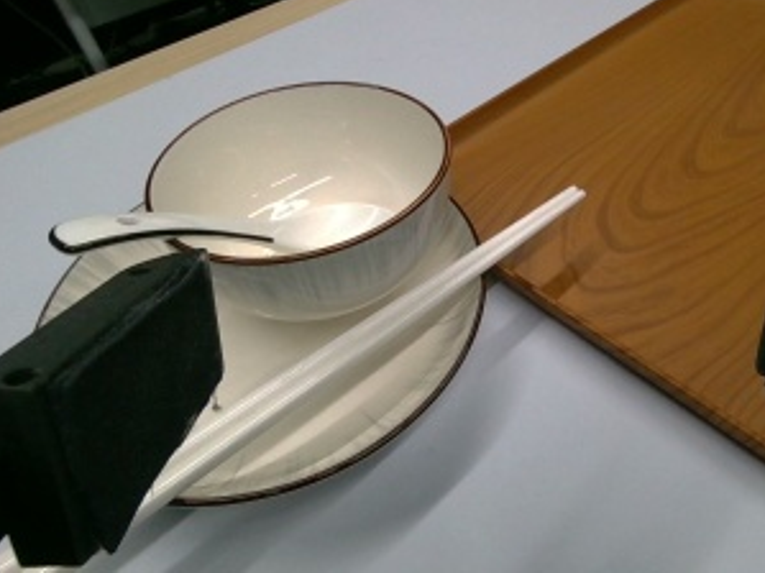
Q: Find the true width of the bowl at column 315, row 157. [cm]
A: roughly 11.1 centimeters
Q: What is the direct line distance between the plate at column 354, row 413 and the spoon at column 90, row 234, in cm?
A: roughly 10.6 centimeters
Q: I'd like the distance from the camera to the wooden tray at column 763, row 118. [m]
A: roughly 0.329 meters
